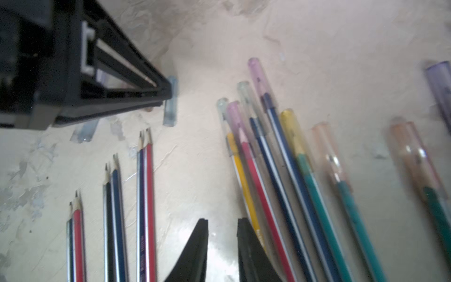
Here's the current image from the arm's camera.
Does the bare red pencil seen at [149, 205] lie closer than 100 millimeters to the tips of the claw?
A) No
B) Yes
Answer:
B) Yes
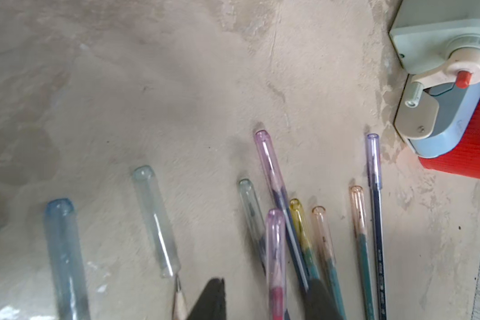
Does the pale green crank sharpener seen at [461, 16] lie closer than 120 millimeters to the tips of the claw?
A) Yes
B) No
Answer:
B) No
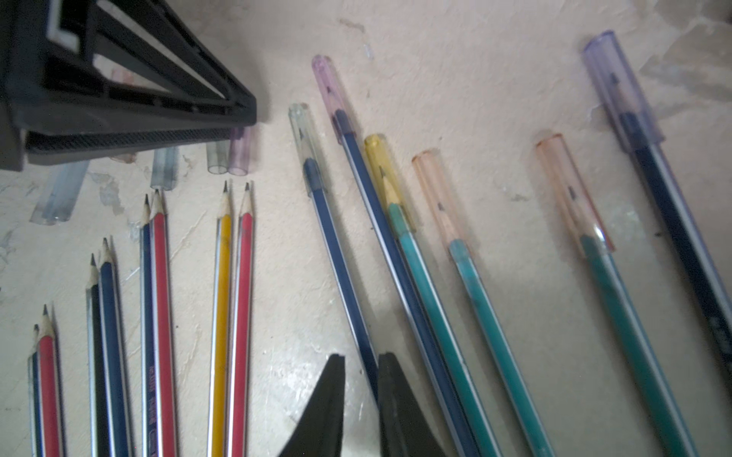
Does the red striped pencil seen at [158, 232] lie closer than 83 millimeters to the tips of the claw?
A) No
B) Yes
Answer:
A) No
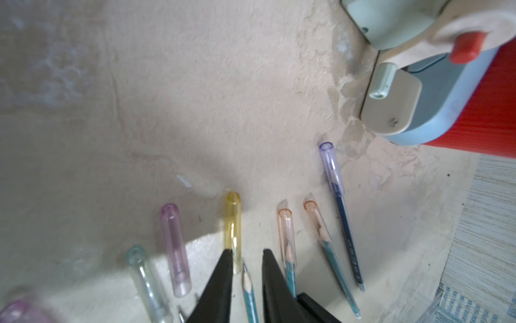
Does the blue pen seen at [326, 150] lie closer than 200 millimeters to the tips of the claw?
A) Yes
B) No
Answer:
A) Yes
